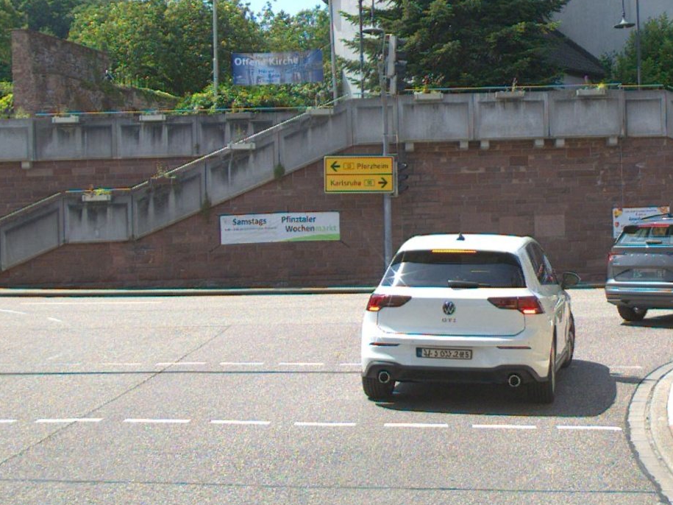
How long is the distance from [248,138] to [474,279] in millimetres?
28499

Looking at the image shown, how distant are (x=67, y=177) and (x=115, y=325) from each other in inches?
757

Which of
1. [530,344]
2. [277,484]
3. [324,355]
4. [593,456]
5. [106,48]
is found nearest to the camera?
[277,484]

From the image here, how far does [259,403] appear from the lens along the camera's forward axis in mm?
10791

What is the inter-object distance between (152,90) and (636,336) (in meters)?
44.8

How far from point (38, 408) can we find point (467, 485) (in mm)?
4680

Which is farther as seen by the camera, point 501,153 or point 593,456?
point 501,153

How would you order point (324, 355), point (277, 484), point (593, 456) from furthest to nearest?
point (324, 355) → point (593, 456) → point (277, 484)

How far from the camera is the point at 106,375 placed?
12884mm

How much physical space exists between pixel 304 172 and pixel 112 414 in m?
24.8

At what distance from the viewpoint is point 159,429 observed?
9368 millimetres

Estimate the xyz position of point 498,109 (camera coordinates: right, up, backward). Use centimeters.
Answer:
(470, 397, -3421)

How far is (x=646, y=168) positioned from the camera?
113ft

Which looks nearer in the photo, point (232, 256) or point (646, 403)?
point (646, 403)

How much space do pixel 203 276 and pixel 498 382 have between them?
2610 cm

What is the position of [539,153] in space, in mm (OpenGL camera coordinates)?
(6011, 2798, -34803)

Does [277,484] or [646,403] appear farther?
[646,403]

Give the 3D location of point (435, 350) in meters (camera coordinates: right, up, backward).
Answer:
(0.84, -0.79, -10.10)

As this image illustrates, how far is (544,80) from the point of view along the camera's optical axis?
1550 inches

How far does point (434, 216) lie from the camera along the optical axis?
34947mm

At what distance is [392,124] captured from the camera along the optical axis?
34.6m

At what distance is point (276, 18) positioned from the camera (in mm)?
56380

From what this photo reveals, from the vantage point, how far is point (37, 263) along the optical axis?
35817 mm
